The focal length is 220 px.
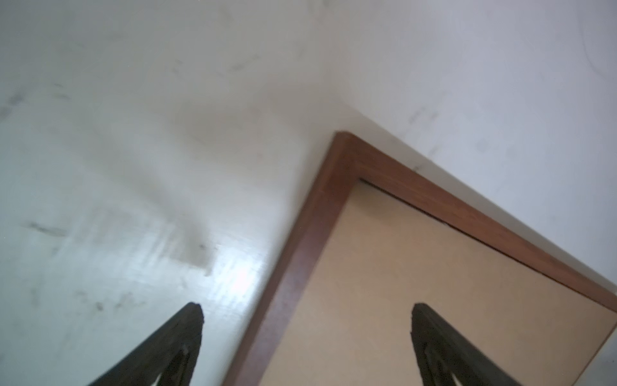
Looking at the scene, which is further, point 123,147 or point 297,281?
point 297,281

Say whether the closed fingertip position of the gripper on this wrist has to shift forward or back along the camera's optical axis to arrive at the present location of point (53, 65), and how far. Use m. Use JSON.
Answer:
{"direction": "back", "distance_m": 0.018}

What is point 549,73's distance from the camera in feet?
0.466

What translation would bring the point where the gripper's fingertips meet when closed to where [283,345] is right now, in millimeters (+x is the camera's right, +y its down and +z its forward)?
(-15, 41, 44)

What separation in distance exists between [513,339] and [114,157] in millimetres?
351

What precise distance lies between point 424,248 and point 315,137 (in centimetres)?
10.7

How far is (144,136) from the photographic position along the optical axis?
0.090m

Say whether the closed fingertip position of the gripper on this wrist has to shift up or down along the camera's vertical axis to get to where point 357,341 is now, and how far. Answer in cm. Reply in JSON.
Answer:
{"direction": "down", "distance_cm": 4.9}

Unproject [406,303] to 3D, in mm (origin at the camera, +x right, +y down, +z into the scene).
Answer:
(72, 76, 158)

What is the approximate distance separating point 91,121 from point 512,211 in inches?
10.41

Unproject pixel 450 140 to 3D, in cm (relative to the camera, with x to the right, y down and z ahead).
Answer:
(8.9, -3.1, 13.4)

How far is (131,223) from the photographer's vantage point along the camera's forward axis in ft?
0.318

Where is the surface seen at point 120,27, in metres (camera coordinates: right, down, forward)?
(-0.068, -0.057, 0.078)

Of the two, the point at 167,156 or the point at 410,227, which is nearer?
the point at 167,156

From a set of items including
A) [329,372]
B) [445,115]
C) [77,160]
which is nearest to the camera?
[77,160]

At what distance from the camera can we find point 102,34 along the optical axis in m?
0.078

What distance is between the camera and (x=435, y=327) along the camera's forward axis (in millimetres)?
77

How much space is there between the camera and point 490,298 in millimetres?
186

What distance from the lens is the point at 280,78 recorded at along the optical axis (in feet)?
0.321

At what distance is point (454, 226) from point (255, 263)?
12.7 cm

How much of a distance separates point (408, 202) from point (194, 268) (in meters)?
0.120

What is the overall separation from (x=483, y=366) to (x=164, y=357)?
0.321ft

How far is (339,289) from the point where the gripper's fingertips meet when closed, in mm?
50

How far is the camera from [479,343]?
19.9 cm

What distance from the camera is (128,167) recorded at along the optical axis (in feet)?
0.298

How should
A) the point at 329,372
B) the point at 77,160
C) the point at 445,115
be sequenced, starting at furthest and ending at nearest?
the point at 329,372 > the point at 445,115 > the point at 77,160

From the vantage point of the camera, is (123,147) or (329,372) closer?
(123,147)
